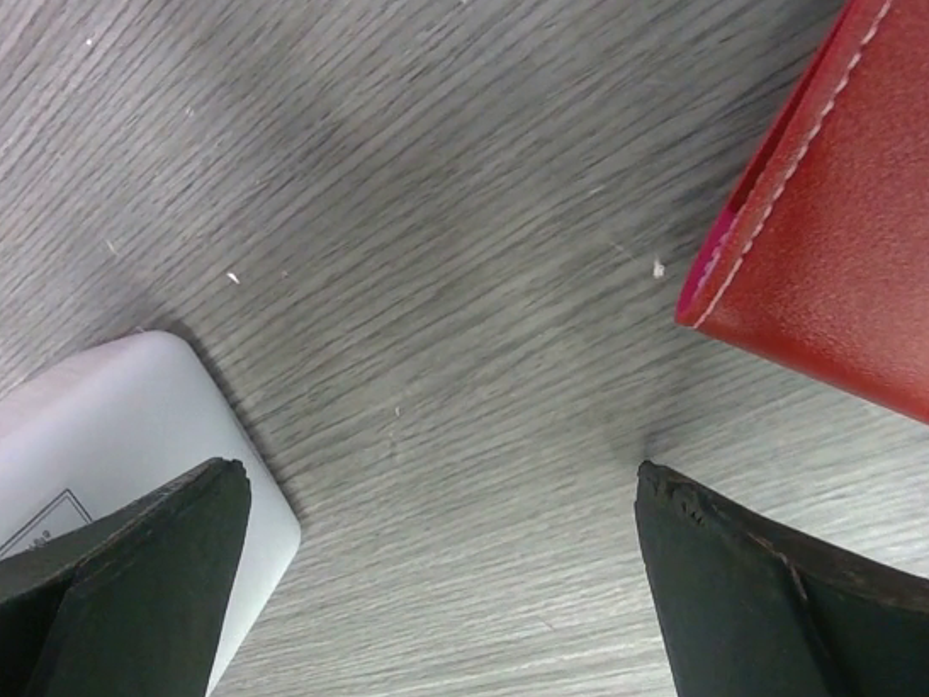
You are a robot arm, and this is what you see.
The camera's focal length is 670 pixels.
lateral move to align with the red cover at [848, 262] (inches; positive means right): 2.5
the red cover at [848, 262] depth from viewpoint (inches): 3.9
